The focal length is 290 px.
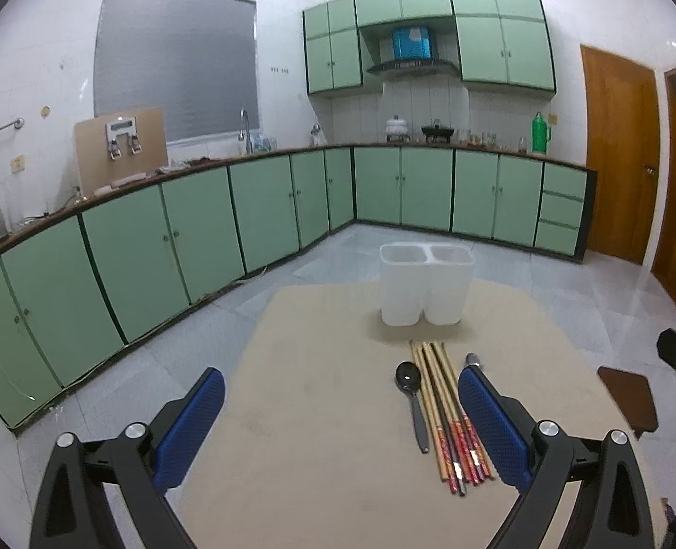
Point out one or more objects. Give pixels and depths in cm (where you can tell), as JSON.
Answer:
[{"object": "black spoon", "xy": [411, 389], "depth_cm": 34.6}, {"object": "white two-compartment utensil holder", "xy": [426, 290], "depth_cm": 43.9}, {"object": "beige table", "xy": [322, 436], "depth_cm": 29.4}, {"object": "brown stool", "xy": [627, 396]}]

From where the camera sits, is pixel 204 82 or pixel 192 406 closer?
pixel 192 406

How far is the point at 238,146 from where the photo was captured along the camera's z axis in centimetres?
207.7

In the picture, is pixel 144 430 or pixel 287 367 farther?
pixel 287 367

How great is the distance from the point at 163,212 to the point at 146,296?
0.422 meters

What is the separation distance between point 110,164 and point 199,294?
2.932ft

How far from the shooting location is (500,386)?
1.085ft

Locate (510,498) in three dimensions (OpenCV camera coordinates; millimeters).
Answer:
(175, 225, 187)

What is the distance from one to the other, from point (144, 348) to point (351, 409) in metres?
1.342

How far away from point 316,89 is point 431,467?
306.3cm

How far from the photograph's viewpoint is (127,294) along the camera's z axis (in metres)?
1.124

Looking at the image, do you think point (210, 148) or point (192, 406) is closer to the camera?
point (192, 406)

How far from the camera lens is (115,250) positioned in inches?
40.83

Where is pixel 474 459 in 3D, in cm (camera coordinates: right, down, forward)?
(14.7, 19.8, 24.1)

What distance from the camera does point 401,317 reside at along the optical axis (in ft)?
1.522

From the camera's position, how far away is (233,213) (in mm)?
1596

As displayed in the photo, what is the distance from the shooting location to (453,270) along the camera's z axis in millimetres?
408

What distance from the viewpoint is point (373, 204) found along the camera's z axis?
8.581ft
